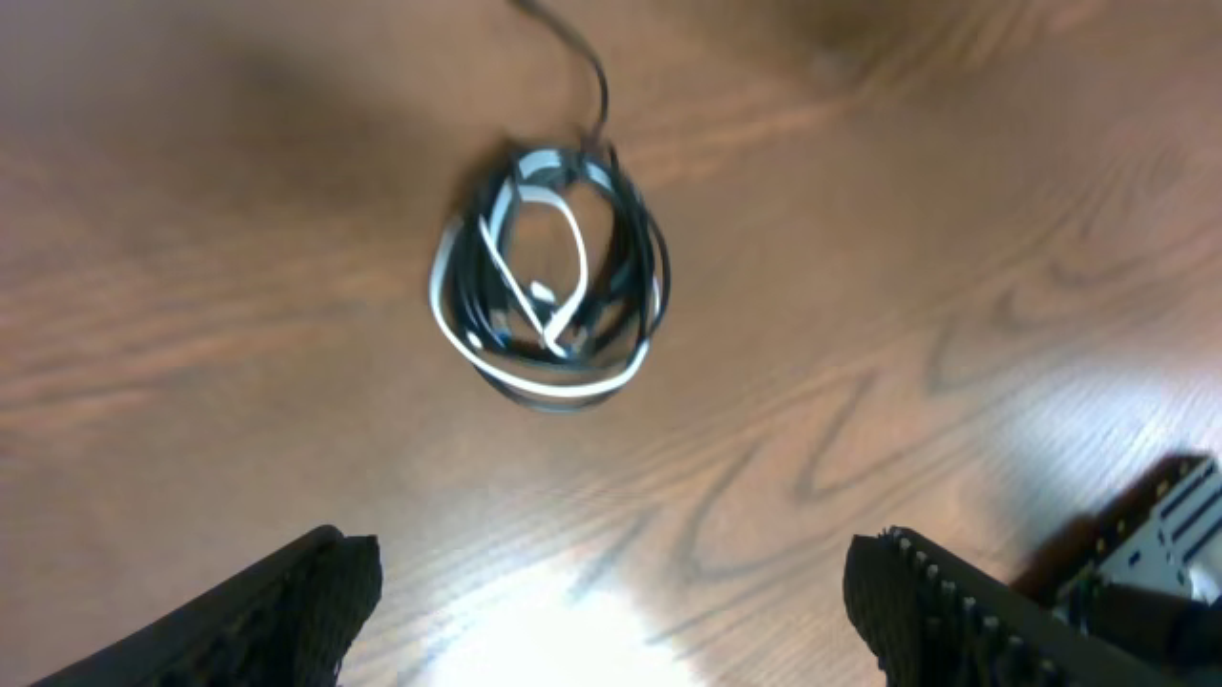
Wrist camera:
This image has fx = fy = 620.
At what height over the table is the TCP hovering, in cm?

27.0 cm.

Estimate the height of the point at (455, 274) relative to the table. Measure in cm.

1.8 cm.

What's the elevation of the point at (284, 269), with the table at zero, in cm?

0.0 cm.

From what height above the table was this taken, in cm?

36.5 cm.

